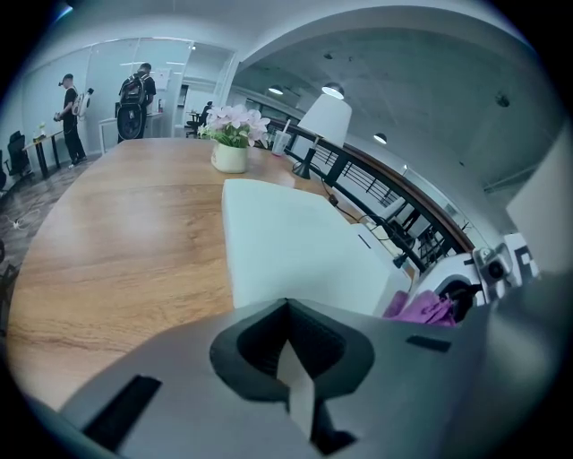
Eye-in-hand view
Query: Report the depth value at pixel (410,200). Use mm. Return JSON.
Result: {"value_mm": 457}
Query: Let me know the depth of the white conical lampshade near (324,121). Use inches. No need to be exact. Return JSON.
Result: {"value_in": 17}
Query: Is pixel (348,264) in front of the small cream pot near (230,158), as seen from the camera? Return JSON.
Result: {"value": true}
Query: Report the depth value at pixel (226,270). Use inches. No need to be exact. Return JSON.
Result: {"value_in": 7}
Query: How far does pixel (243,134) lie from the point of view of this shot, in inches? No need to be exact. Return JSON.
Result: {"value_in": 12}
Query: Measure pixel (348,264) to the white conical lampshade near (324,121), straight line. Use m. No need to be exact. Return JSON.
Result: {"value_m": 0.54}
